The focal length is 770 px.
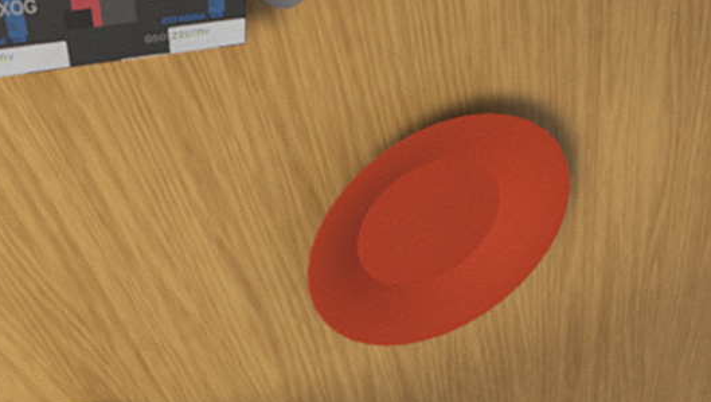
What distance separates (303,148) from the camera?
0.342 meters

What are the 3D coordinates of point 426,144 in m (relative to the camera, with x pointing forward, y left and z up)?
(0.351, -0.031, 0.025)

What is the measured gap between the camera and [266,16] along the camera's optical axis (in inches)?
11.71

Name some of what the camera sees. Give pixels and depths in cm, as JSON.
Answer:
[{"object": "plate", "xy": [438, 229], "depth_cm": 40.2}]

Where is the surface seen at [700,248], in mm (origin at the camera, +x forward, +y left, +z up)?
(519, -219, -30)

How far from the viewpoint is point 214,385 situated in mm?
410

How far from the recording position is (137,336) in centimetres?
36.7

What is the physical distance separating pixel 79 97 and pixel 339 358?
223 millimetres

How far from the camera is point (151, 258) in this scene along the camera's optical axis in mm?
342

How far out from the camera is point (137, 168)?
12.29 inches

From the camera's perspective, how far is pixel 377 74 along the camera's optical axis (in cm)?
33.5

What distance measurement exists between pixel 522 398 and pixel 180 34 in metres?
0.384

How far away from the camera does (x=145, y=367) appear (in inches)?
15.00
